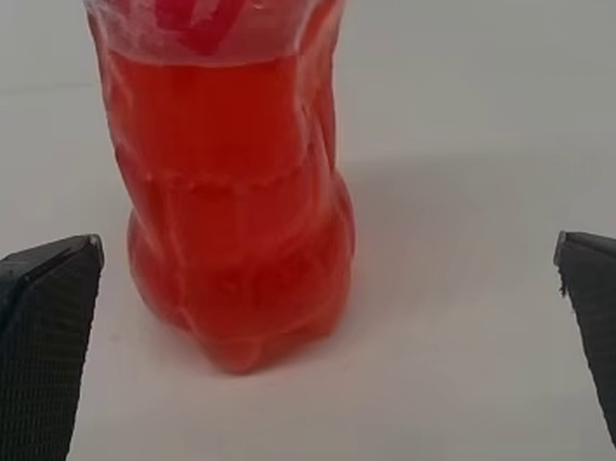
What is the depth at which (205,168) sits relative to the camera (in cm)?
14.2

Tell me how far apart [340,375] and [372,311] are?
0.02 m

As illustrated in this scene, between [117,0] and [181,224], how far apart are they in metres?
0.05

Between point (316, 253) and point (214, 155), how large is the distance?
42mm

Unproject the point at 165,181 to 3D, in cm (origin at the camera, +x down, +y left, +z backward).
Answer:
(-1.1, 3.0, -14.4)

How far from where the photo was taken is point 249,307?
0.543 ft

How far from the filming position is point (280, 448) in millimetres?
165

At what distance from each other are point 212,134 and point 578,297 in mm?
74

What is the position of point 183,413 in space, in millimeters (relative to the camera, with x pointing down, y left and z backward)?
(46, 31, -172)

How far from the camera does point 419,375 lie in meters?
0.18

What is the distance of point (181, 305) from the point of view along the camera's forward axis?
0.541 ft

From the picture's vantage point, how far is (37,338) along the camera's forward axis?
0.07m

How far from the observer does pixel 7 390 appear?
0.221 feet

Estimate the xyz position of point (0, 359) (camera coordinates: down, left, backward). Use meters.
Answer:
(0.013, 0.030, -0.066)

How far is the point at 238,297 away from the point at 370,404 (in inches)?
1.69

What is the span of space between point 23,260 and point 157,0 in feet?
0.19

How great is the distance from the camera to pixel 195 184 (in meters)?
0.14

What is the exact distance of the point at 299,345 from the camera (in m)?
0.19
